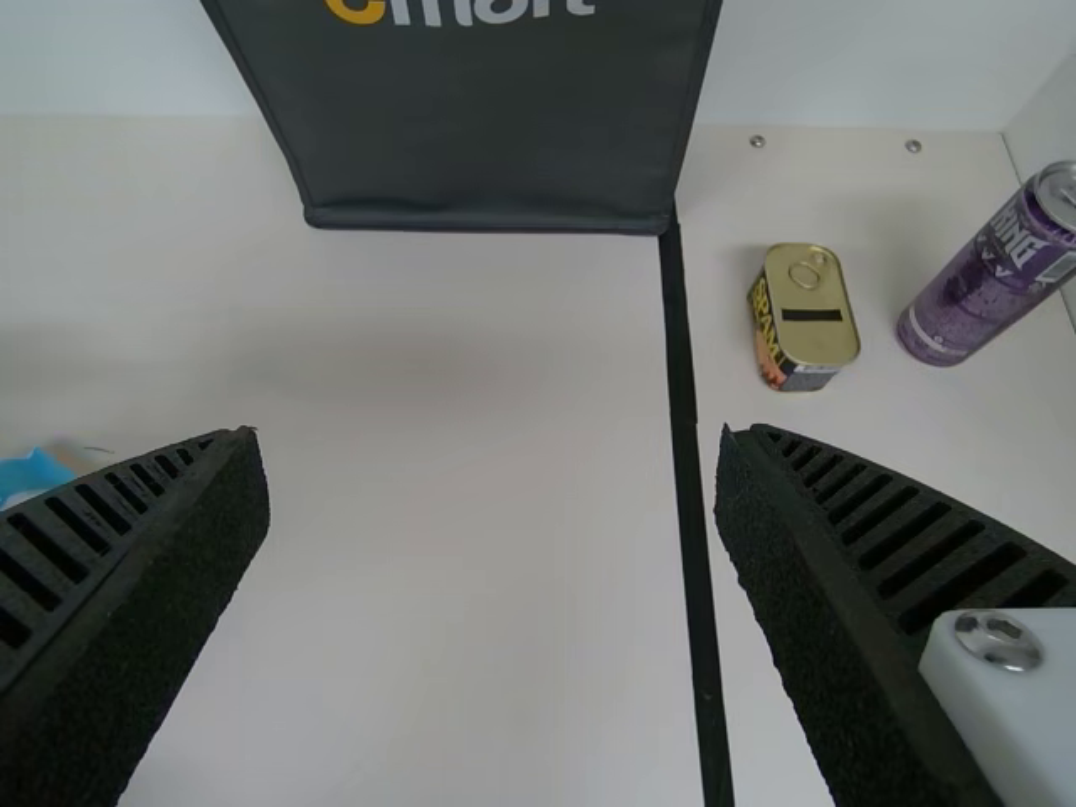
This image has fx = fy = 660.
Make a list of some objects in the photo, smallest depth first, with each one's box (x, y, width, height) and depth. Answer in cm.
- purple soda can: [896, 161, 180, 206], 38.6 cm
- black emart bag: [202, 0, 518, 234], 44.1 cm
- gold tin can: [748, 244, 113, 148], 45.5 cm

